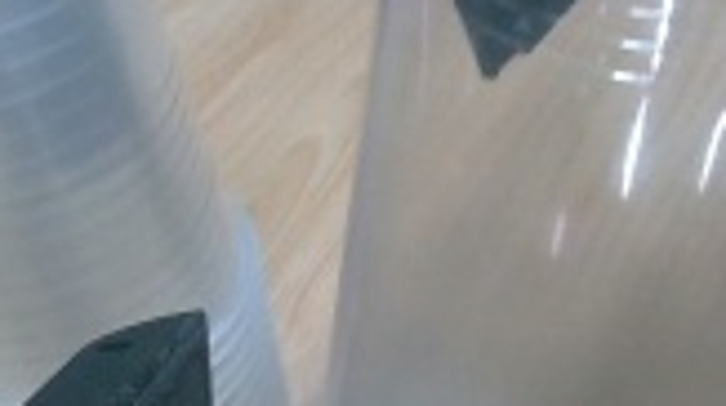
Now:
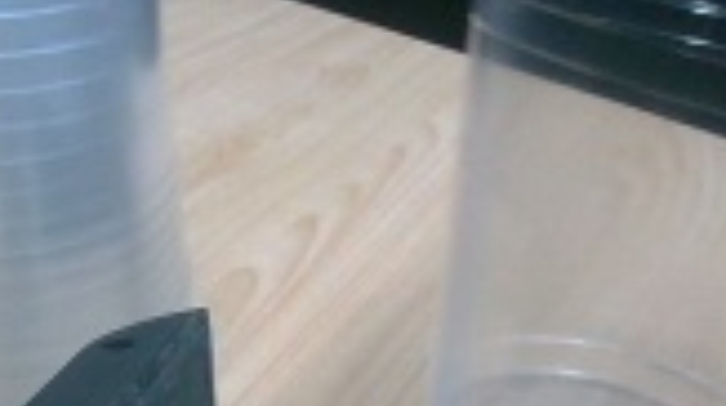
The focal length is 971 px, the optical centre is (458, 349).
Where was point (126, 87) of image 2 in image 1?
[103, 4]
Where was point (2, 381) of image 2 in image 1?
[50, 313]
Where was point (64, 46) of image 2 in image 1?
out of view
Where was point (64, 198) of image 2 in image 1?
[68, 128]
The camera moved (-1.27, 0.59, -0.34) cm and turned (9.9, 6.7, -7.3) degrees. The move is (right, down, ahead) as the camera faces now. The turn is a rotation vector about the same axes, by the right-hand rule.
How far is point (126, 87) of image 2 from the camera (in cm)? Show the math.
In image 1: (103, 4)
Lens distortion: small
With the camera's turn undone = (103, 4) rotated by (-9.9, -6.7, 7.3) degrees = (27, 123)
Shift in x = 27 - 126 = -99 px
Pixels from centre = 27 - 458 = -431 px
Depth = (focal length * move right - pixels from centre * move ahead) / shift = (971 * (-1.27) - (-431) * (-0.34)) / (-99) = (-1233.17 - 146.54) / (-99) = -1379.71 / (-99) = 13.9 cm
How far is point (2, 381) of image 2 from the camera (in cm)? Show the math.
In image 1: (50, 313)
Lens distortion: small
With the camera's turn undone = (50, 313) rotated by (-9.9, -6.7, 7.3) degrees = (-96, 421)
Shift in x = -96 - 2 = -98 px
Pixels from centre = -96 - 458 = -554 px
Depth = (focal length * move right - pixels from centre * move ahead) / shift = (971 * (-1.27) - (-554) * (-0.34)) / (-98) = (-1233.17 - 188.36) / (-98) = -1421.53 / (-98) = 14.5 cm
